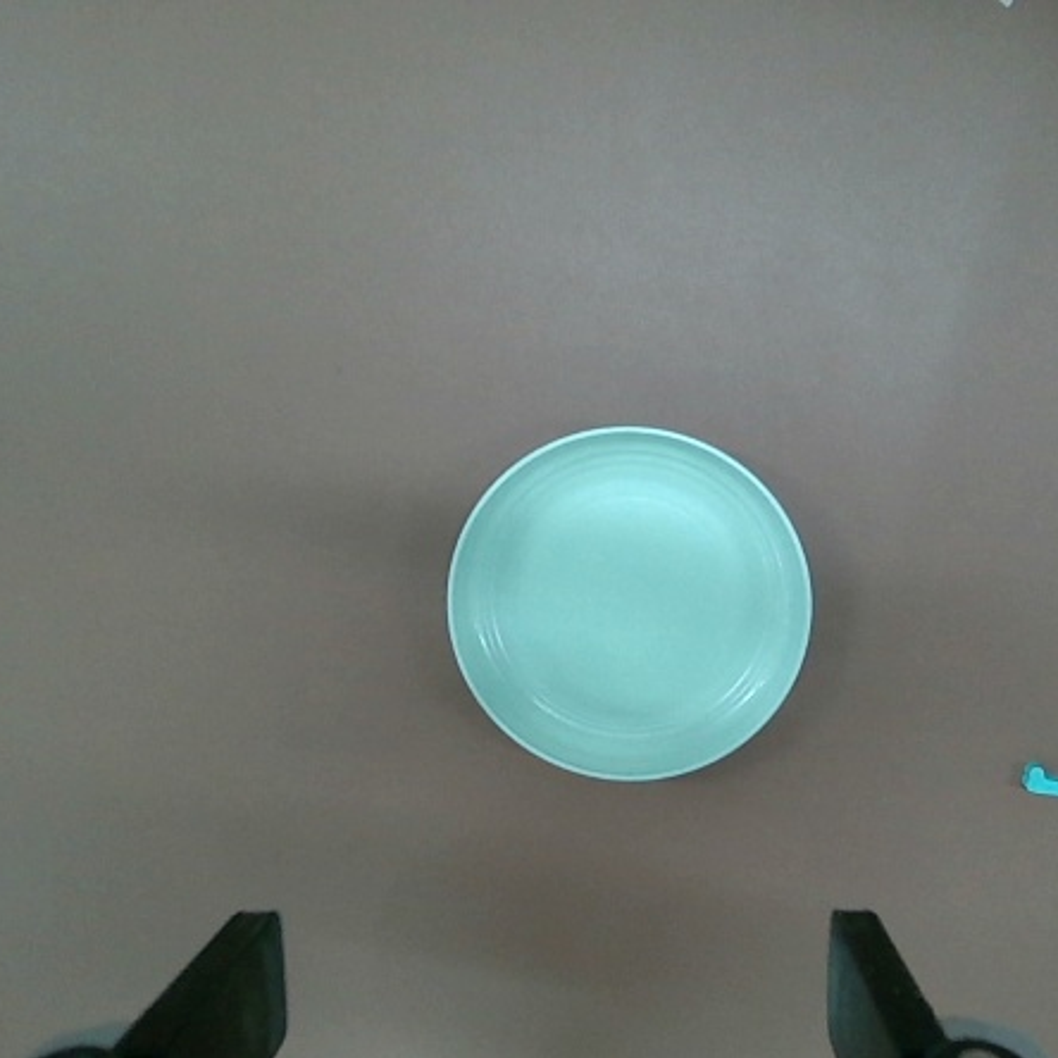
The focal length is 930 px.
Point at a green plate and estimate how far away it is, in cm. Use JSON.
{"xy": [627, 594], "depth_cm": 52.1}
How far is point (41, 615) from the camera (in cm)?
54.3
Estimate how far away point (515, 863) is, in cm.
56.5
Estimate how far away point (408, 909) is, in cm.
57.5
